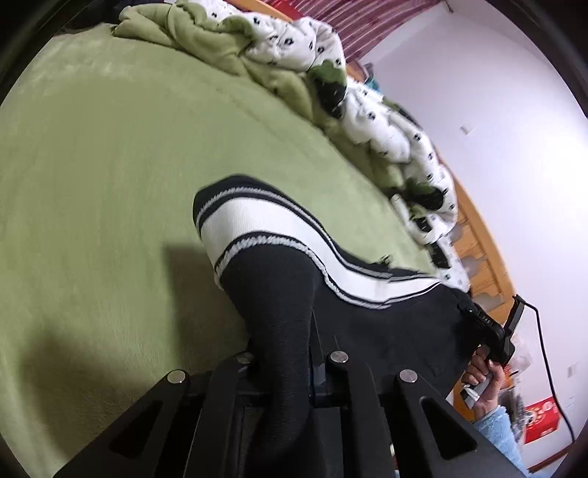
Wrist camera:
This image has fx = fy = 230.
Q1. Is it the case that point [126, 297] lies farther from the camera than point [337, 188]? (yes/no)
A1. No

Q2. Please determine how far apart point [289, 401] and point [408, 166] are. Report lengths in cm. Digits only.
A2. 87.3

Q3. which of point [289, 401] and point [214, 121] does the camera see from farther away
A3. point [214, 121]

Q4. I wonder if point [196, 101] is further away from the camera than point [408, 166]. (yes/no)
A4. No

Q5. what's the real distance point [337, 188] to point [196, 101]
Report lengths in cm. Digits only.
A5. 34.2

Q6. Estimate depth: point [433, 202]. Report lengths in cm. Digits only.
A6. 75.8

